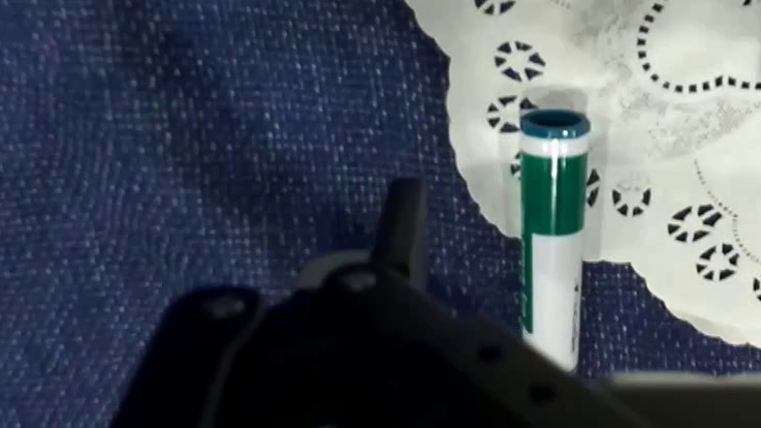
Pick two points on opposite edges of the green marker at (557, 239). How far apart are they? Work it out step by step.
True span ≈ 1.8 cm
Endpoints: (520, 238), (582, 241)
Span in the image = sqrt((582 - 520)^2 + (241 - 238)^2) = 62 px
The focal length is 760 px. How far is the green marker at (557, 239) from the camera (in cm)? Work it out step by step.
Distance from the camera = focal length * true span / span in the image = 760 * 1.8 / 62 = 22.1 cm
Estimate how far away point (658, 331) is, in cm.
23.8
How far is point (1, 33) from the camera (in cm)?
22.2
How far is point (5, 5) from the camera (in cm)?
21.9
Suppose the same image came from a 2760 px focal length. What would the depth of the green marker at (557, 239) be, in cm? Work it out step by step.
Distance from the camera = focal length * true span / span in the image = 2760 * 1.8 / 62 = 80.1 cm
